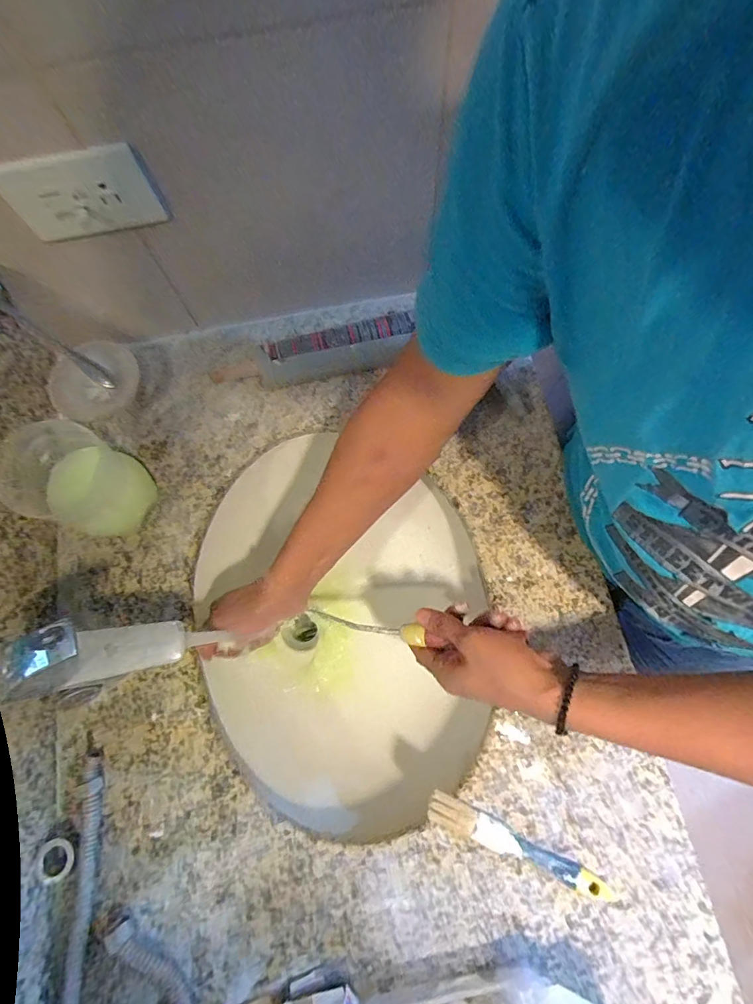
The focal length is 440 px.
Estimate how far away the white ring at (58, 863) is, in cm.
40.4
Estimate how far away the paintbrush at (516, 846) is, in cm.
41.1
